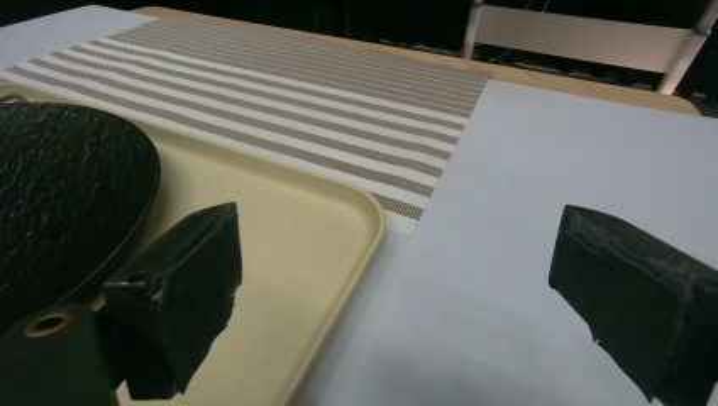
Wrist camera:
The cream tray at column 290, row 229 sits 20.8 cm from the camera.
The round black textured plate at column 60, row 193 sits 21.1 cm from the camera.
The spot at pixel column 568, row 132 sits 29.6 cm from the camera.
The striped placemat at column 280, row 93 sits 33.9 cm from the camera.
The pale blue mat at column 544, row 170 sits 25.8 cm from the camera.
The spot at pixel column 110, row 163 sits 22.4 cm from the camera.
